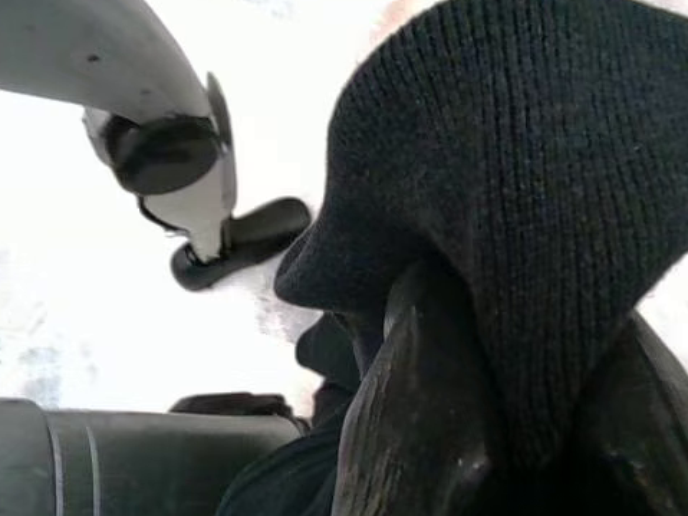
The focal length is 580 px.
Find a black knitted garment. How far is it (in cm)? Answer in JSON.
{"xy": [547, 134], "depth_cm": 5.8}
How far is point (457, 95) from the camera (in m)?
0.062
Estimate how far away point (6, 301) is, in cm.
71.9
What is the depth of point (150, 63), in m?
0.334
